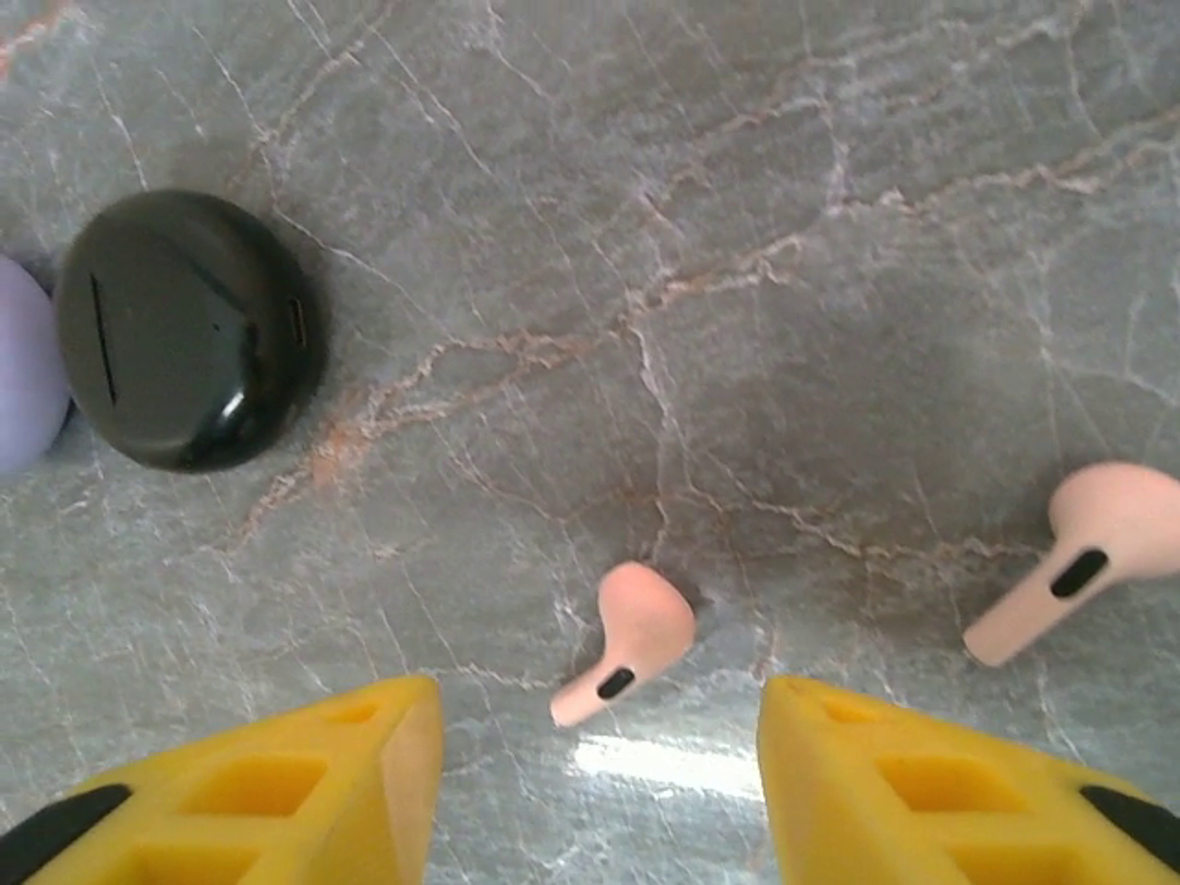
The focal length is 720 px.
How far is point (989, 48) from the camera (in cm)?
9.2
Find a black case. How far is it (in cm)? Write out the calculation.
Position in the image: (181, 329)
Edge pixels: (91, 220), (273, 435)
Size in pixels = √((273 − 91)² + (435 − 220)²) = 282 px
True size ≈ 4.7 cm
Distance from the camera = focal length × true size / size in pixels = 720 × 4.7 / 282 = 12.0 cm
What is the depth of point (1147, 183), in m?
0.09
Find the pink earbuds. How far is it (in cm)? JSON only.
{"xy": [627, 646], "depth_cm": 10.6}
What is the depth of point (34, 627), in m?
0.17
